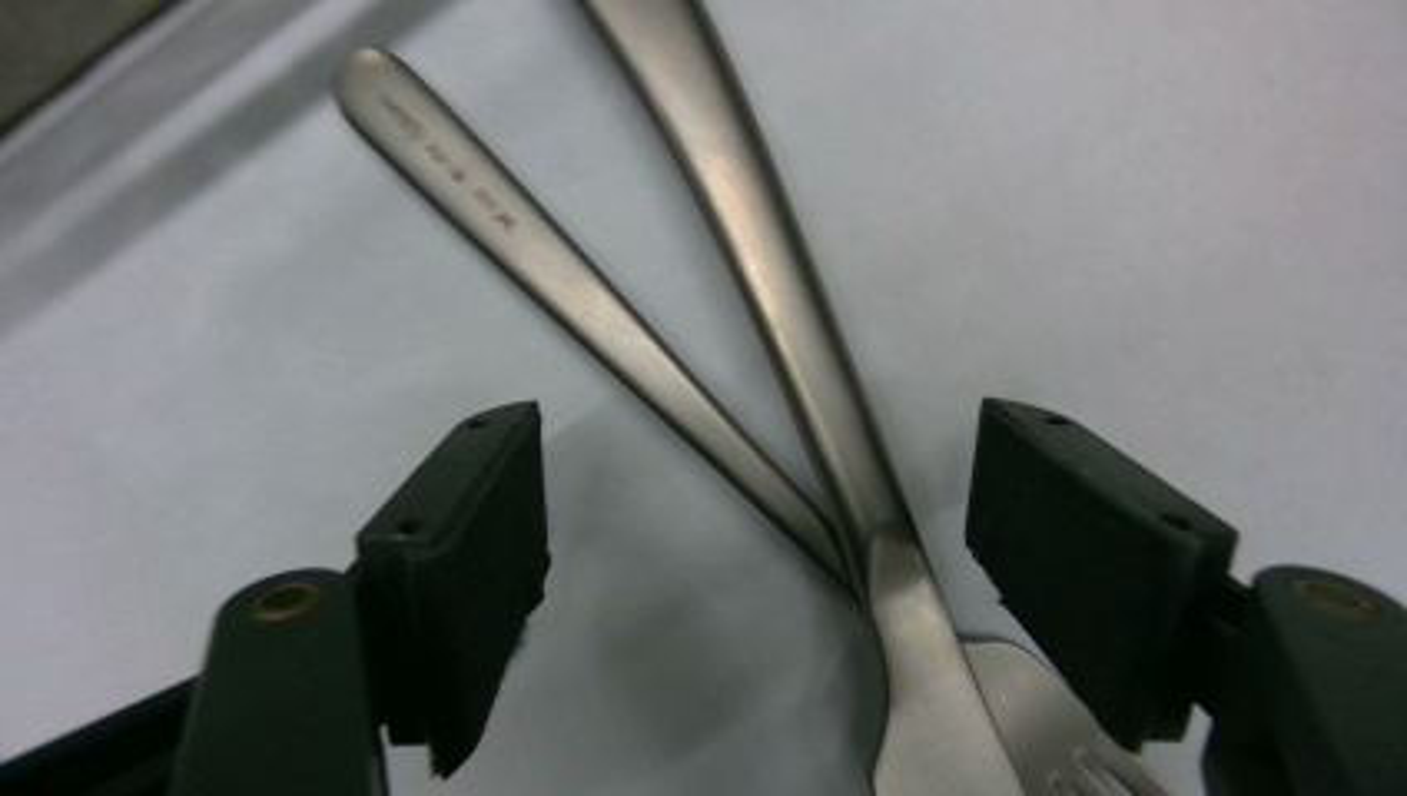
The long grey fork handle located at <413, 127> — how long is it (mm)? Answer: ~109 mm
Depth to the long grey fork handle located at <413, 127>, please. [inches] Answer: ~4.5 in
